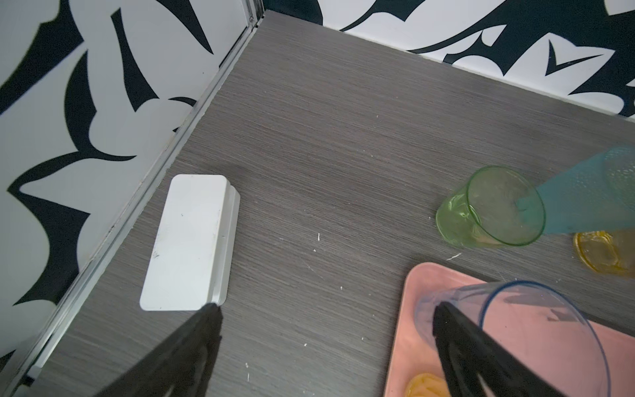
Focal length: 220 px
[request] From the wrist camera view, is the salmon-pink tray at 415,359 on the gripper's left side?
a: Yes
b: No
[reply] b
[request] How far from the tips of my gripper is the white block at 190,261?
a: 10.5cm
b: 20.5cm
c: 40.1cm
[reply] b
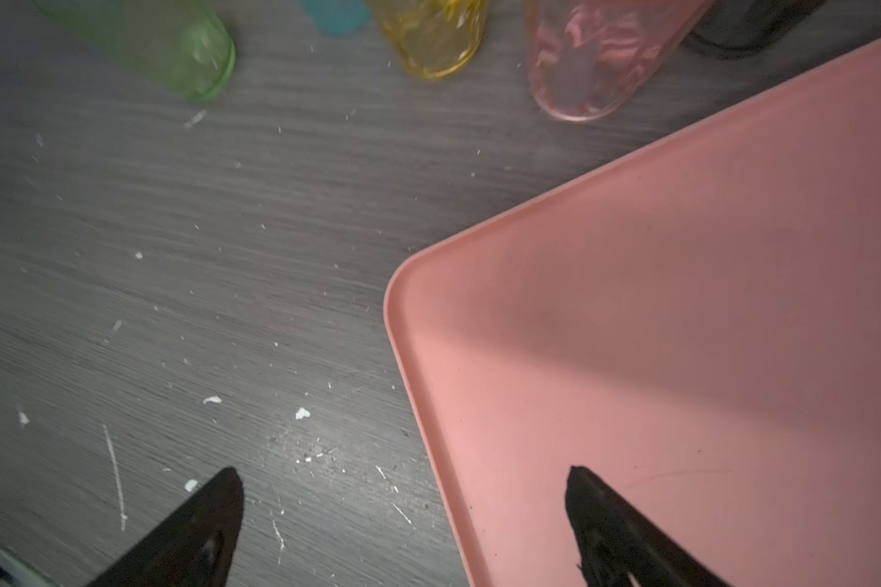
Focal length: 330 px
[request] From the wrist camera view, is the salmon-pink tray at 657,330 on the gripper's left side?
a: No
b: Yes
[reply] a
